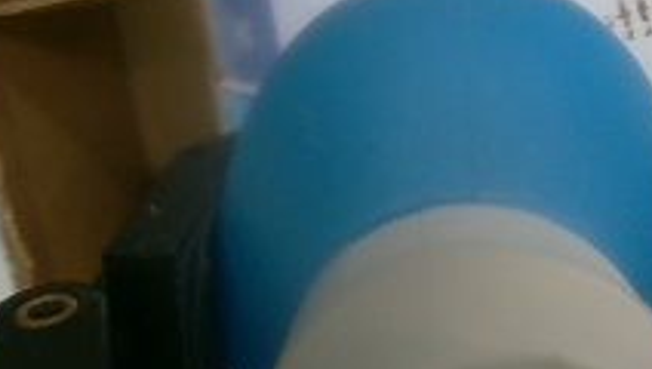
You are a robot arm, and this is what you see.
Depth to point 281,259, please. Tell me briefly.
Roughly 7.6 centimeters from the viewpoint.
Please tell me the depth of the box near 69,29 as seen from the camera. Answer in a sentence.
Its depth is about 34.0 centimeters.
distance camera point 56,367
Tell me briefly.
About 6.2 centimeters from the camera.
